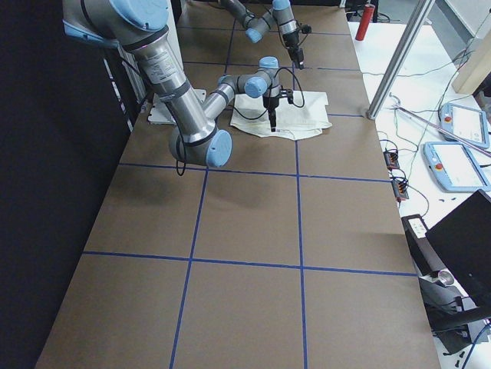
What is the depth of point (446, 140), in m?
1.466
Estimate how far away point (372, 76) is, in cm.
180.7
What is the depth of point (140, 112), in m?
1.478
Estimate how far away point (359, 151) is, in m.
1.313
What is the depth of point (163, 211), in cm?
112.6
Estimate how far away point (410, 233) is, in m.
1.110
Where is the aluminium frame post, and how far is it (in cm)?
(421, 13), 101.9 cm
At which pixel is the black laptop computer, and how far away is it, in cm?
(461, 241), 87.6 cm
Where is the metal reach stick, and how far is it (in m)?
(436, 125), 1.531 m
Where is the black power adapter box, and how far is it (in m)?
(426, 260), 1.067 m
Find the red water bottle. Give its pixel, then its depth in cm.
(365, 21), 195.4 cm
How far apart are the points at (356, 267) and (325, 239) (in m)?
0.139
